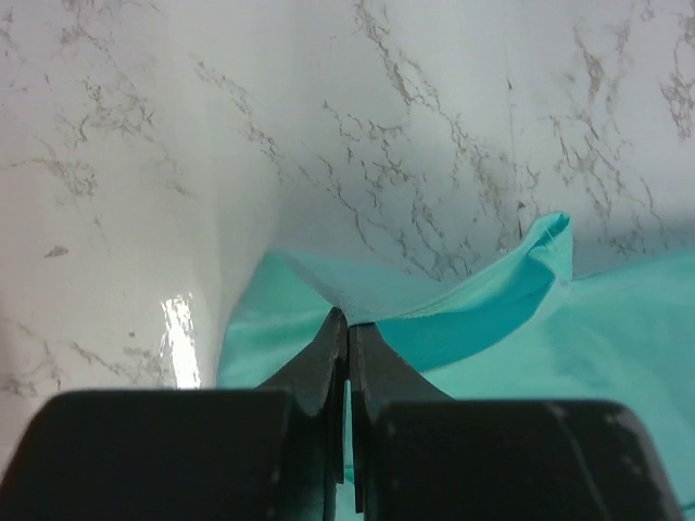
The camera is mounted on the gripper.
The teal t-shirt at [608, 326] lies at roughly 32 cm from the camera.
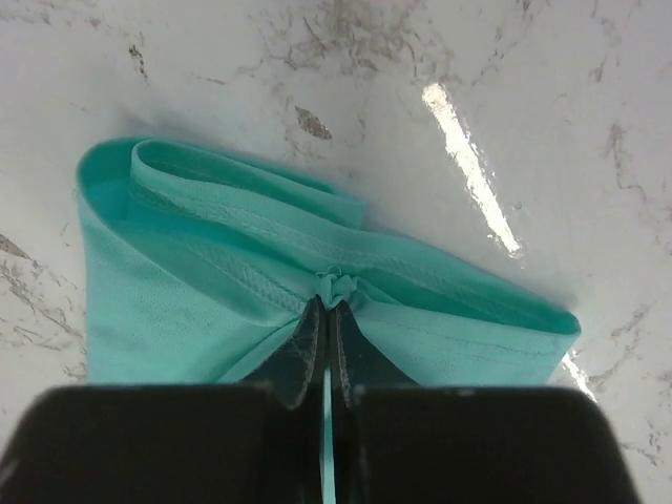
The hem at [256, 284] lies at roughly 15 cm from the camera.
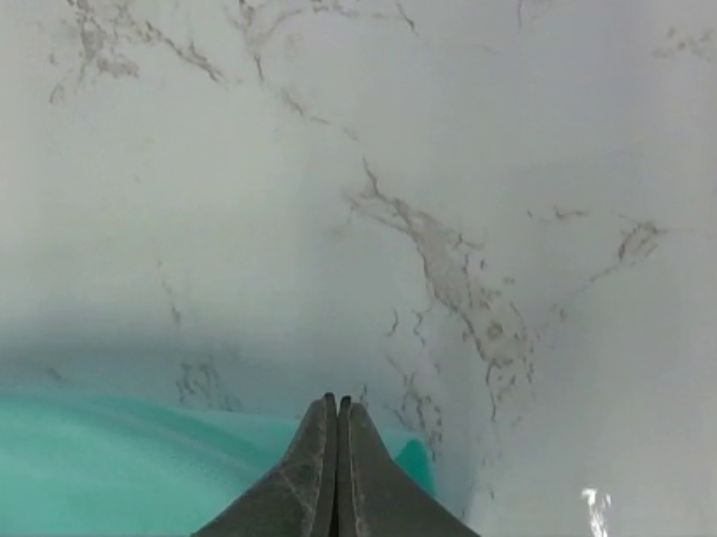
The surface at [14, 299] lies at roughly 22 cm from the camera.
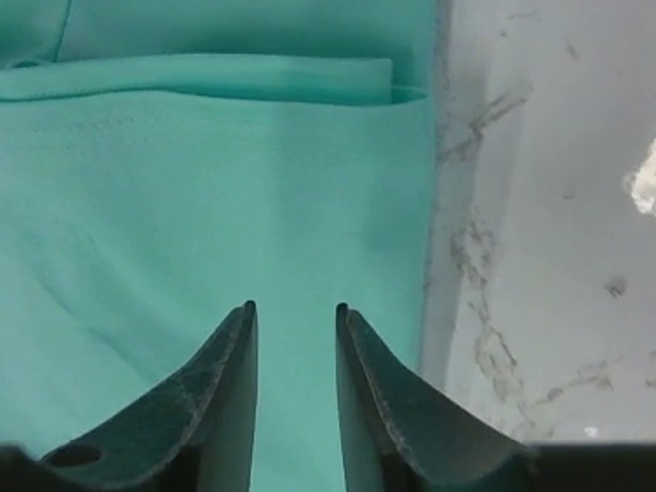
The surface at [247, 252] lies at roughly 20 cm from the camera.
